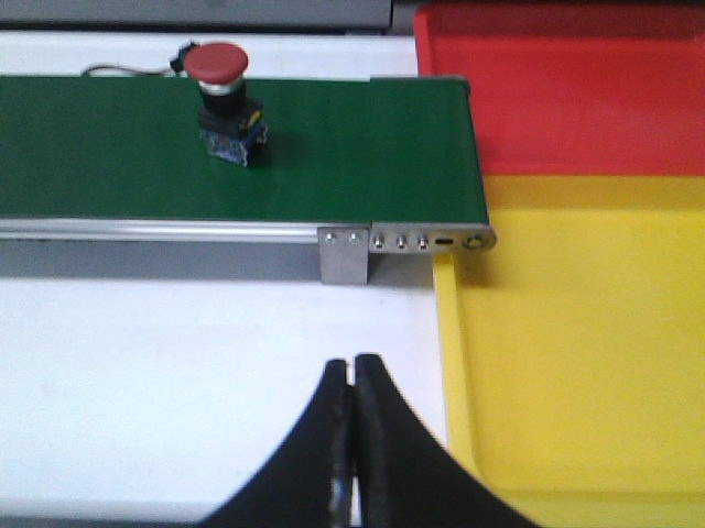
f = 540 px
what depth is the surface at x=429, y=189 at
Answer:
35.9 centimeters
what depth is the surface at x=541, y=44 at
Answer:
56.6 centimeters
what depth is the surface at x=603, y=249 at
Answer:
41.0 centimeters
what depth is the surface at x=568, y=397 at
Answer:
34.2 centimeters
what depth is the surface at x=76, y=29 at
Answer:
60.0 centimeters
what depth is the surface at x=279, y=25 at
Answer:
59.7 centimeters
